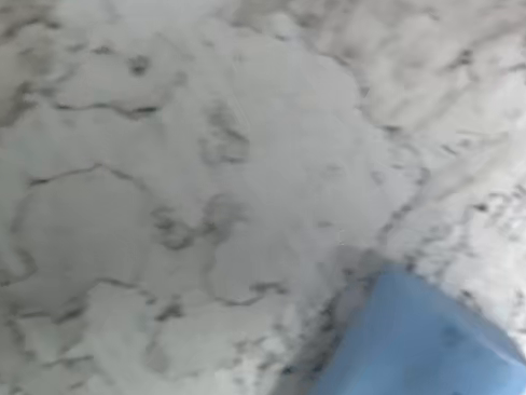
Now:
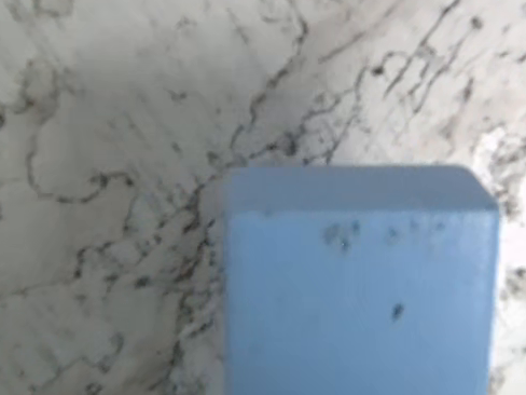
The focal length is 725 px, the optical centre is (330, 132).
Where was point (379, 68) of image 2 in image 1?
[483, 205]
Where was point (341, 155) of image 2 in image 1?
[450, 274]
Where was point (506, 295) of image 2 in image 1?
out of view
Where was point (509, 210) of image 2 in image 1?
out of view
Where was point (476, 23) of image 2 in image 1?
out of view
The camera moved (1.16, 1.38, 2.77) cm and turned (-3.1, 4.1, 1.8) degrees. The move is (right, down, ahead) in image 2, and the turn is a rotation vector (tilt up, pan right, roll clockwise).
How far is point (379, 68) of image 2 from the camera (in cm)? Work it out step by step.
Same point in image 1: (483, 205)
Lens distortion: small
Without the rotation = (483, 205) rotated by (3.1, -4.1, -1.8) degrees = (431, 161)
Parallax in y = 161 − 68 = 93 px
Pixels from centre = 161 − 132 = 29 px
Depth = (focal length × move down − pixels from centre × move ahead) ÷ parallax = (725 × 1.38 − 29 × 2.77) ÷ 93 = (1000.5 − 80.33) ÷ 93 = 920.17 ÷ 93 = 9.9 cm
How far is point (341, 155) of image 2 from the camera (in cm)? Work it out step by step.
Same point in image 1: (450, 274)
Lens distortion: small, but non-square pixels can throw off triangulation
Estimated depth ≈ 11.1 cm
